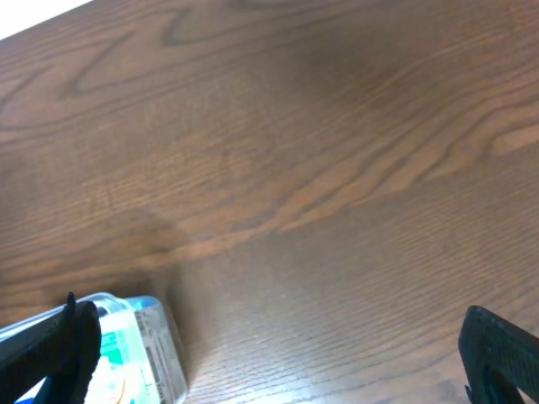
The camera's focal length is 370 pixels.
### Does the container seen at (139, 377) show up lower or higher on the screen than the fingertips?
In the picture, the container seen at (139, 377) appears lower than the fingertips.

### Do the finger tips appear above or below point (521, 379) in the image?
In the image, the finger tips are above point (521, 379).

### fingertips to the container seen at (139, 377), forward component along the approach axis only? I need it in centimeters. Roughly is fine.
Roughly 16 centimeters ahead of the tips.

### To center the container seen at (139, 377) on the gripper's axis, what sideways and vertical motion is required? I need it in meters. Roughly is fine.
Move 0.13 meters to the left and 0.21 meters down.

